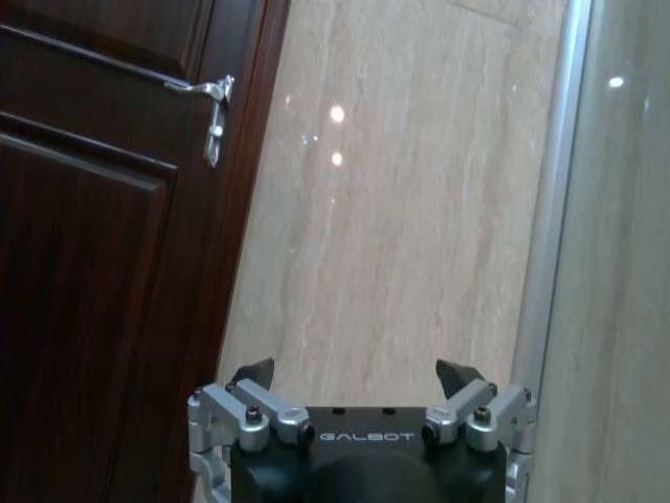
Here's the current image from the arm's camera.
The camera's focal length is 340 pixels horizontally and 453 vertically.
Which is the far one, the spot at pixel (605, 82) or the spot at pixel (484, 405)? spot at pixel (605, 82)
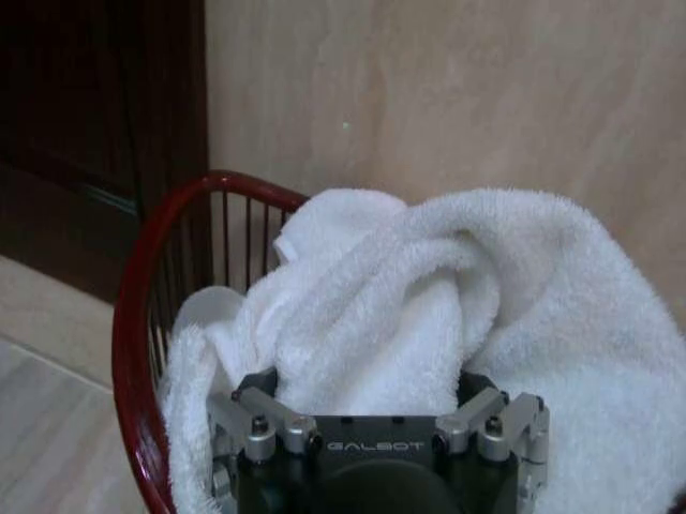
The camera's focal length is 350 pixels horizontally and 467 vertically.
Which is the far one, the spot at pixel (195, 192) or the spot at pixel (130, 353)? spot at pixel (195, 192)
